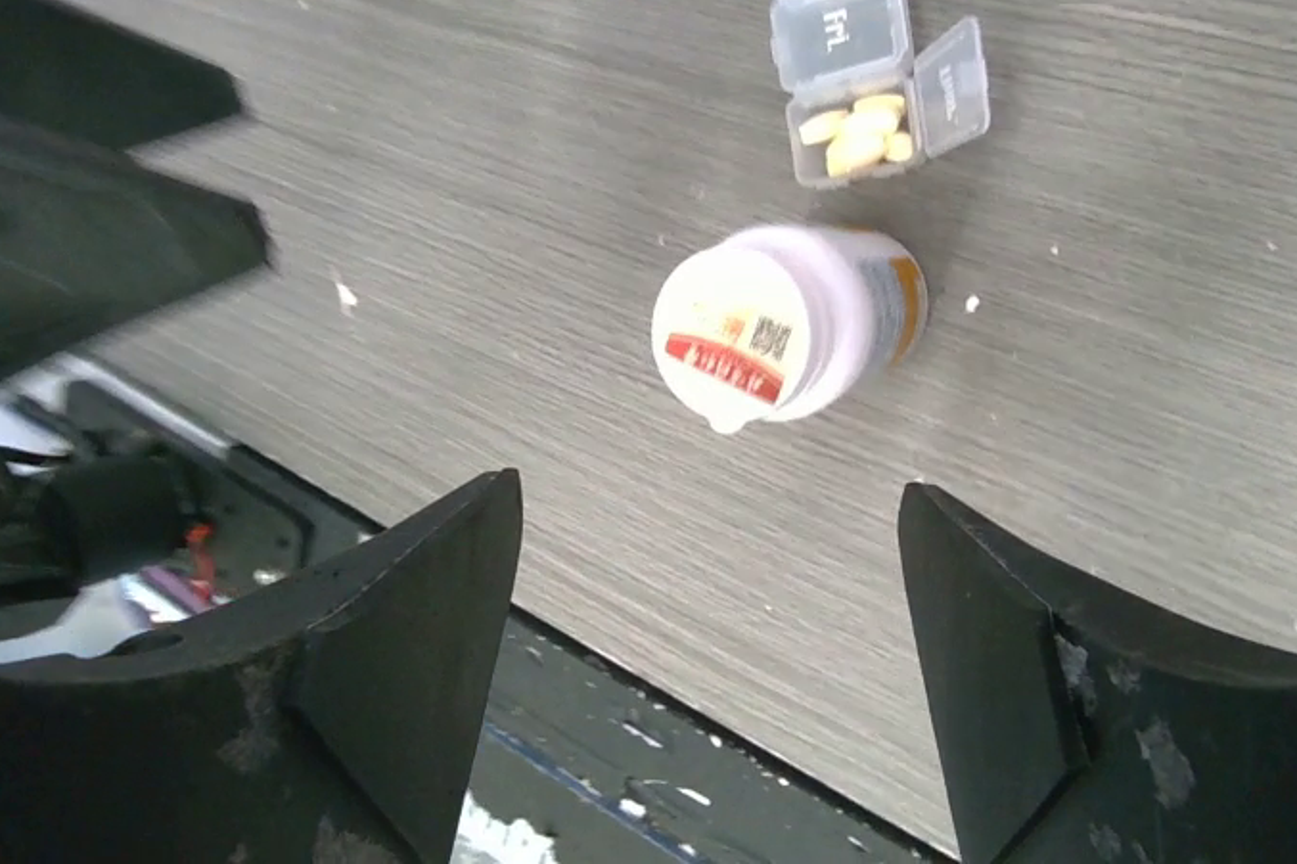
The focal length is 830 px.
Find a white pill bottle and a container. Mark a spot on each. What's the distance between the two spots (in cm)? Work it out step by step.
White pill bottle: at (790, 313), depth ≈ 18.2 cm
Container: at (949, 83), depth ≈ 21.6 cm
Difference in the image plane ≈ 7.8 cm
Depth difference = 21.6 - 18.2 = 3.4 cm
Total distance = sqrt(difference in the image plane^2 + depth difference^2) = sqrt(7.8^2 + 3.4^2) = 8.5 cm
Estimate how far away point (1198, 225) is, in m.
0.237
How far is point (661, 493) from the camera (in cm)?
32.8
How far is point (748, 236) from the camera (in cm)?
20.1
